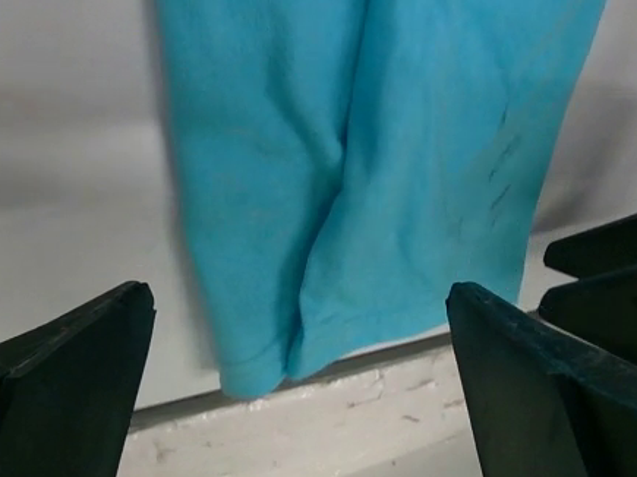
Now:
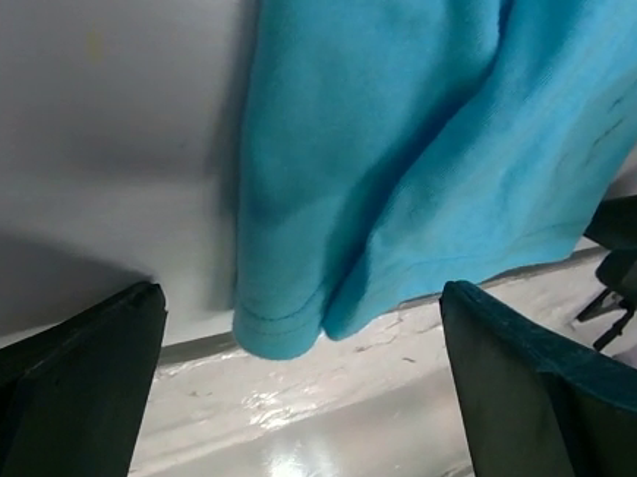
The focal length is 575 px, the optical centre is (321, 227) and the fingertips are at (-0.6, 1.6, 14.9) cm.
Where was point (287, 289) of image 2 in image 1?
[242, 337]
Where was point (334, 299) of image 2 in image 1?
[290, 349]
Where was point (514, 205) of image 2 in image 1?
[419, 262]
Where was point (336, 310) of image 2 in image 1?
[291, 357]
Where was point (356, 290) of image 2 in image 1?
[300, 338]
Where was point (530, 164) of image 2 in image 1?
[414, 229]
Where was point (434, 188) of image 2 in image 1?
[333, 252]
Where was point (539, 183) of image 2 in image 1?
[437, 242]
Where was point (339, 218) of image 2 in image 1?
[278, 290]
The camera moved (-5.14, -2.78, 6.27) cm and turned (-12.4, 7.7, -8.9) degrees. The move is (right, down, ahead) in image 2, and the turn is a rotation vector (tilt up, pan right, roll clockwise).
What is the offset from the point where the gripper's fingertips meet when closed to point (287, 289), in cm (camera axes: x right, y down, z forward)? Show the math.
In image 1: (242, 337)
Lens distortion: small
Corrected for the turn = (242, 337) rotated by (12.4, -7.7, 8.9) degrees = (156, 193)
Shift in x = 156 - 287 = -131 px
Pixels from centre = 156 - 321 = -165 px
Depth = (focal length × move right - pixels from centre × move ahead) / shift = (575 × (-5.14) - (-165) × 6.27) / (-131) = (-2955.5 - (-1034.55)) / (-131) = -1920.95 / (-131) = 14.7 cm
Right of the camera = (x - centre x) × depth / focal length = (287 - 321) × 14.7 / 575 = -0.9 cm
Down from the camera = (y - centre y) × depth / focal length = (289 - 227) × 14.7 / 575 = 1.6 cm
From the fingertips = (right, down, depth) - fingertips = (-0.9, 1.6, 14.7) - (-0.6, 1.6, 14.9) = (-0.3, 0.0, -0.2) cm
Would the fingertips close on that exact spot? yes
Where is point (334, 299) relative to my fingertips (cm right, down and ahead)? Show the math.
In image 1: (290, 349)
Lens distortion: small
Corrected for the turn = (290, 349) rotated by (12.4, -7.7, 8.9) degrees = (204, 212)
Shift in x = 204 - 334 = -130 px
Pixels from centre = 204 - 321 = -117 px
Depth = (focal length × move right - pixels from centre × move ahead) / shift = (575 × (-5.14) - (-117) × 6.27) / (-130) = (-2955.5 - (-733.59)) / (-130) = -2221.91 / (-130) = 17.1 cm
Right of the camera = (x - centre x) × depth / focal length = (334 - 321) × 17.1 / 575 = 0.4 cm
Down from the camera = (y - centre y) × depth / focal length = (299 - 227) × 17.1 / 575 = 2.1 cm
From the fingertips = (right, down, depth) - fingertips = (0.4, 2.1, 17.1) - (-0.6, 1.6, 14.9) = (1.0, 0.5, 2.2) cm
Would the fingertips close on that exact spot? no
